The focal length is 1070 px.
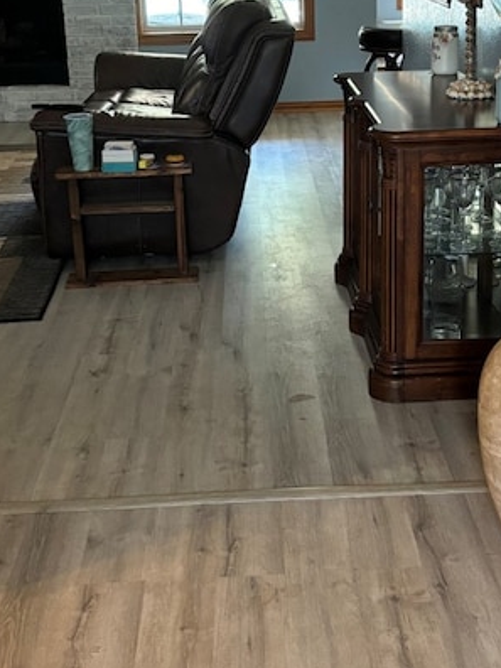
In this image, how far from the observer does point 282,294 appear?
4.08 meters

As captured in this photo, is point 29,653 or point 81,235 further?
point 81,235

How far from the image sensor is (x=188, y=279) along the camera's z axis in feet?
14.0

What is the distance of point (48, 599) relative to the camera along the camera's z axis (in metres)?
2.36

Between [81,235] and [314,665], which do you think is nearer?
[314,665]

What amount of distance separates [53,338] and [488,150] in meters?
1.67

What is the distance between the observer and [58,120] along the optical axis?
421 centimetres

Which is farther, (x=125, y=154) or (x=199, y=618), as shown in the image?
(x=125, y=154)

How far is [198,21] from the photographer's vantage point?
7.50 m

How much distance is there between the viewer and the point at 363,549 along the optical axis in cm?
247

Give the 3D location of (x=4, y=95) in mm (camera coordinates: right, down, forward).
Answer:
(-1722, -1674, 7484)

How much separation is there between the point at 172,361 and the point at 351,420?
28.6 inches

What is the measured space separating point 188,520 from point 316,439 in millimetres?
501

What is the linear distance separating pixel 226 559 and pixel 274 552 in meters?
0.11

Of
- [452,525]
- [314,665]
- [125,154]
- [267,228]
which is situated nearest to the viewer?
[314,665]

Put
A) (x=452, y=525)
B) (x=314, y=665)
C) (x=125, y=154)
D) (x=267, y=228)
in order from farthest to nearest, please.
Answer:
(x=267, y=228) > (x=125, y=154) > (x=452, y=525) > (x=314, y=665)

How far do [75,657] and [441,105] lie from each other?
189cm

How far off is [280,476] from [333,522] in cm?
25

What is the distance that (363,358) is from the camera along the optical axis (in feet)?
11.4

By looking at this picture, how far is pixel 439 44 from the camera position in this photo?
11.7ft

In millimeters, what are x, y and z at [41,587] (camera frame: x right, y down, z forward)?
(-448, 542, 2399)

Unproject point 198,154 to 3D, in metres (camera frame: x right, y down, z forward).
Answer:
(-0.21, -0.71, 4.23)

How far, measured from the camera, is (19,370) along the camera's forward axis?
3.52 metres
